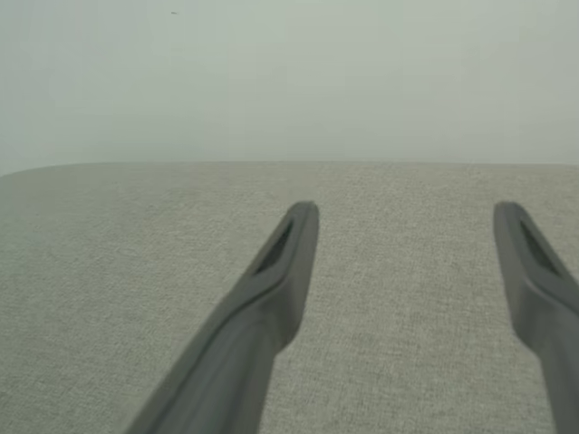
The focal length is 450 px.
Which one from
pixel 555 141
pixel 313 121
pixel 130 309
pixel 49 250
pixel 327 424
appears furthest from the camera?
pixel 313 121

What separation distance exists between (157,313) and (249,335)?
0.866ft

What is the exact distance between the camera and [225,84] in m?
0.710

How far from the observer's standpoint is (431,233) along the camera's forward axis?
330 millimetres

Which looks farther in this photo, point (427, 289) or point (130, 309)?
point (130, 309)

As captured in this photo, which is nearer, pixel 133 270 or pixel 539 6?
pixel 133 270

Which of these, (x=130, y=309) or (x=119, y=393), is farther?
(x=130, y=309)

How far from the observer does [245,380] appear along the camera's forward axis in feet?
0.242

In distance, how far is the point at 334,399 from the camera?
23.4 centimetres

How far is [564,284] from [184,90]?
2.435 feet

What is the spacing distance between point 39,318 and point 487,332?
0.303 m

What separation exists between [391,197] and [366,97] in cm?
26.9

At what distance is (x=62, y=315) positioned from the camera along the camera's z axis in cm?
35.4

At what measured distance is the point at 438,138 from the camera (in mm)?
598

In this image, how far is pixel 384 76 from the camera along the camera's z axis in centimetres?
58.8

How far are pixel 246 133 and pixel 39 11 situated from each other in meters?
0.389

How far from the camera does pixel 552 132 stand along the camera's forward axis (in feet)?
1.716

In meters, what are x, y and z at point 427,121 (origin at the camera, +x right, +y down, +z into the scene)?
(0.188, -0.133, 0.594)

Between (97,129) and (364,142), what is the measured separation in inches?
19.75

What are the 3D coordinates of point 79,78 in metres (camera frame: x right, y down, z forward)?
(-0.347, -0.237, 0.838)

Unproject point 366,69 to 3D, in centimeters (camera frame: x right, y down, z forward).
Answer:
(10.2, -20.3, 59.4)

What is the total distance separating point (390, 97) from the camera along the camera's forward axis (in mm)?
599

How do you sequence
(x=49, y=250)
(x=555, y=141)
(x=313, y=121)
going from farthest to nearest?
(x=313, y=121) > (x=555, y=141) > (x=49, y=250)
